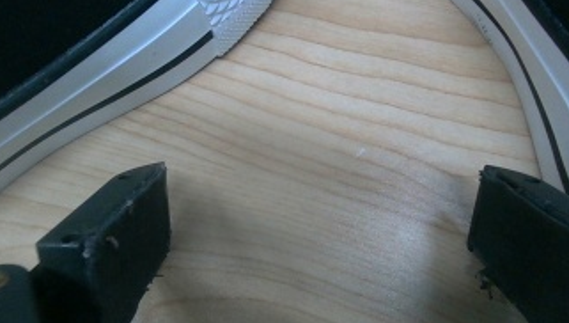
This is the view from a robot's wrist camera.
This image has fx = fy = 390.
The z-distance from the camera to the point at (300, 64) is 13.3 cm.
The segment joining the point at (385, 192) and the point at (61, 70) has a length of 9.0 cm.
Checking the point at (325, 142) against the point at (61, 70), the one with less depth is the point at (61, 70).
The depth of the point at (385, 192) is 11.1 cm.
